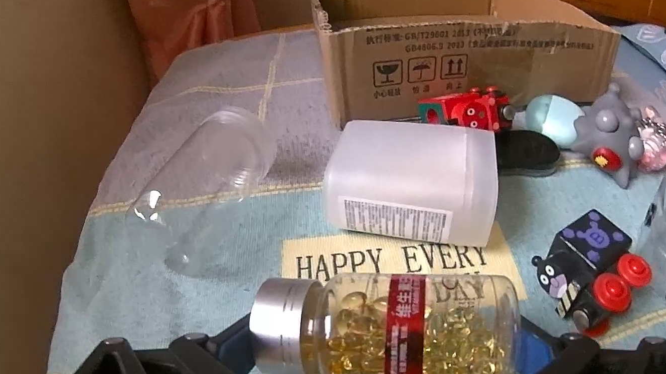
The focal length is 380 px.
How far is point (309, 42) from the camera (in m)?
0.393
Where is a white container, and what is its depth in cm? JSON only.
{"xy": [396, 179], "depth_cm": 17.4}
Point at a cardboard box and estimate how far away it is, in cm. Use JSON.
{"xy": [402, 39], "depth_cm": 22.1}
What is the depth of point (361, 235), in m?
0.202
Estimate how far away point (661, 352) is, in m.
0.077
